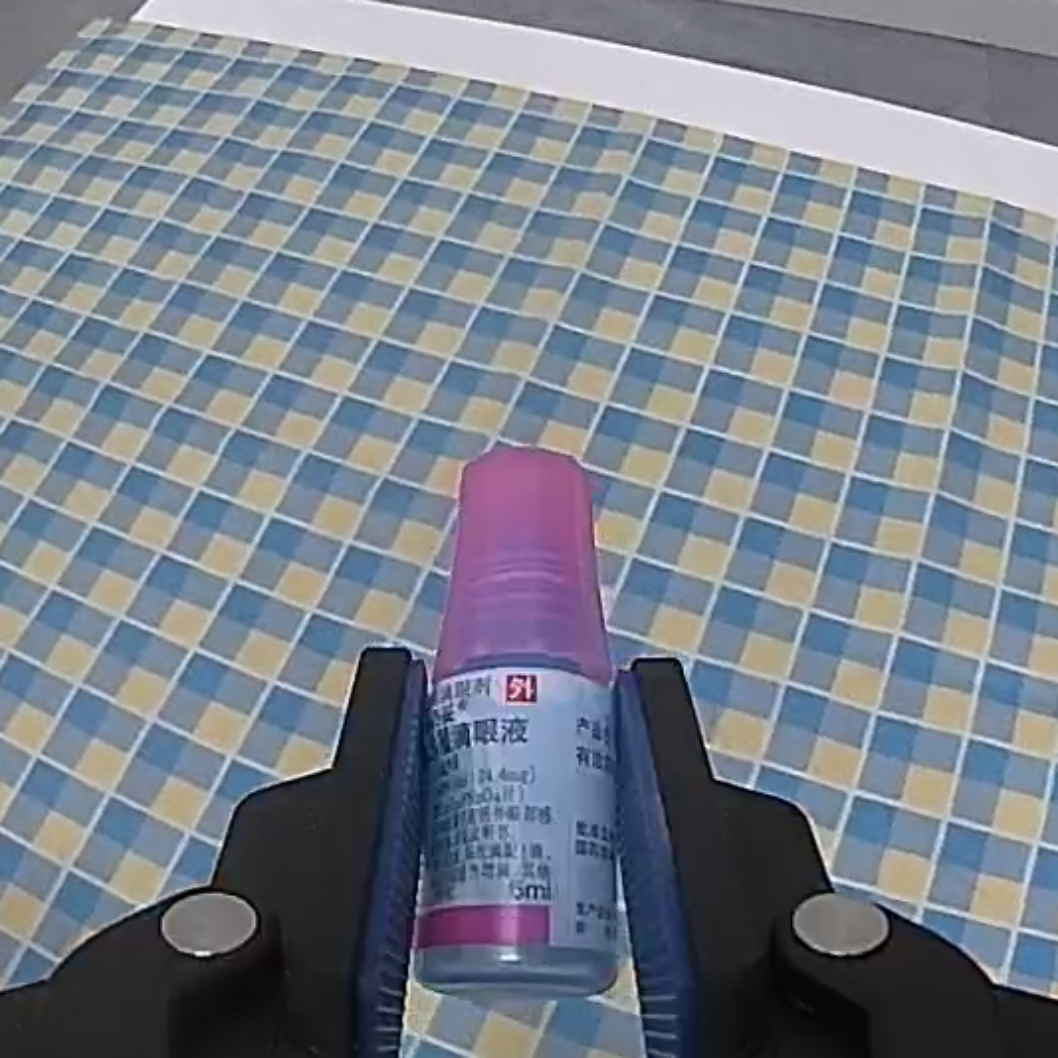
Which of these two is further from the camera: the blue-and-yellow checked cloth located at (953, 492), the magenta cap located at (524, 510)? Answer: blue-and-yellow checked cloth
